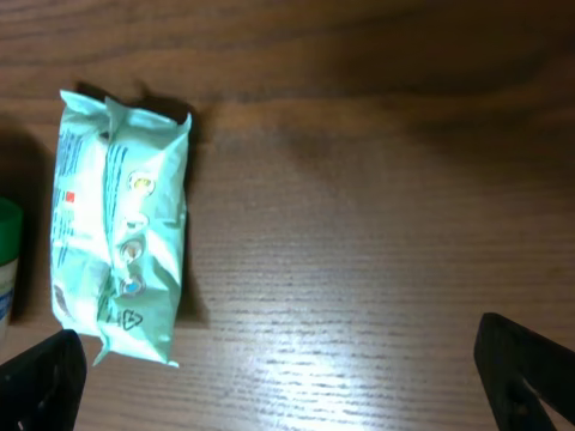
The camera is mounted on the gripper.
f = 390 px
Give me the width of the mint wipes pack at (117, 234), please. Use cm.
6.5 centimeters
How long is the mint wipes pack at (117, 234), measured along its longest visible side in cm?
12.1 centimeters
